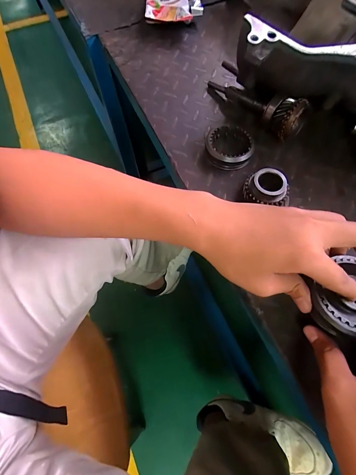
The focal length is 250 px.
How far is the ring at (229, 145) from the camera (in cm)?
35.6
